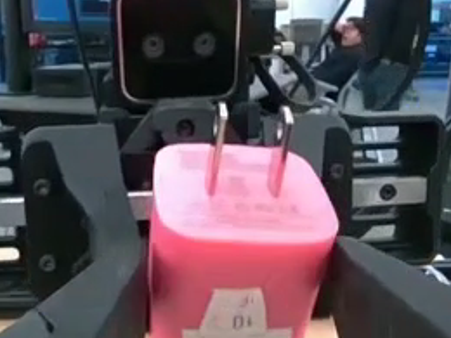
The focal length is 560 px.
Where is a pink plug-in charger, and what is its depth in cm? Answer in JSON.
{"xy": [243, 222], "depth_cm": 10.0}
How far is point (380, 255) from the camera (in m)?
0.095
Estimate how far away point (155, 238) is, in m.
0.103
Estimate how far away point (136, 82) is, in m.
0.212
